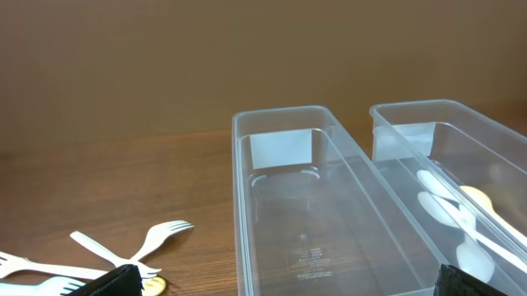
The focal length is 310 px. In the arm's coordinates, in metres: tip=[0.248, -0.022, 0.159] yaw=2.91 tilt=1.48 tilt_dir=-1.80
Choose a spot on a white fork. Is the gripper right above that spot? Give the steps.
White fork: at (57, 287)
Going straight down, the gripper lands: below the picture
Offset right in the picture ≈ -0.226 m
Offset up in the picture ≈ 0.123 m
Picture right, in the arm's axes = (cos(yaw), sin(yaw)) = (cos(2.91), sin(2.91)) = (-0.973, 0.230)
Picture up, in the arm's axes = (-sin(yaw), cos(yaw)) = (-0.230, -0.973)
Move = offset right × picture right + offset up × picture up = -0.226 × (-0.973, 0.230) + 0.123 × (-0.230, -0.973) = (0.192, -0.172) m
Goal = tip + move = (0.248, -0.022) + (0.192, -0.172) = (0.440, -0.194) m
Distance to move = √(0.192² + (-0.172)²) = 0.258 m
Lined up (within 0.02 m)? 0.258 ≥ 0.02, so no
